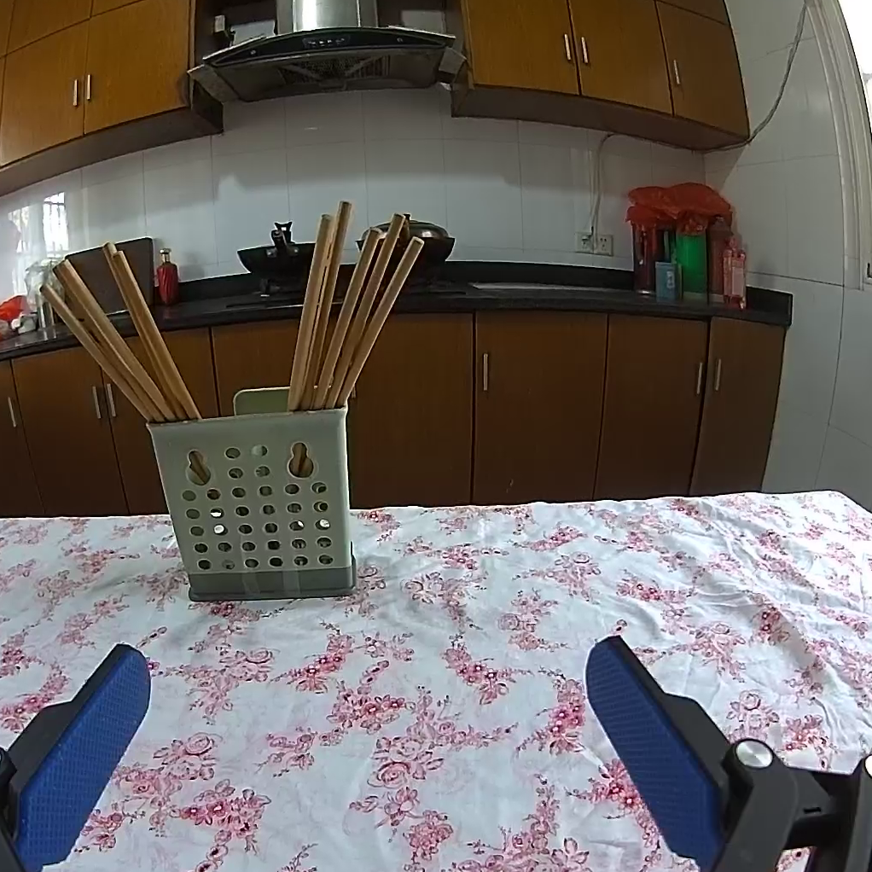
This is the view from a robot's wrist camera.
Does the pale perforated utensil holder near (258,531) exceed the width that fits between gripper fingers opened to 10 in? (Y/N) N
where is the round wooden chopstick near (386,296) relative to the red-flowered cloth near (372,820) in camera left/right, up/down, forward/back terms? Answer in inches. 0.3 in right; 10.0 in up; 2.5 in forward
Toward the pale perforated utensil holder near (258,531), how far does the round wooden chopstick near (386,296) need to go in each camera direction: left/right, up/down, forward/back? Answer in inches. 3.3 in left; 5.2 in down; 3.2 in forward
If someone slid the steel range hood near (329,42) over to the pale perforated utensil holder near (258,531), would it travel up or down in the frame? down
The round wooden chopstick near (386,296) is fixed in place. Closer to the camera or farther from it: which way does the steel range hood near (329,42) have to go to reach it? closer
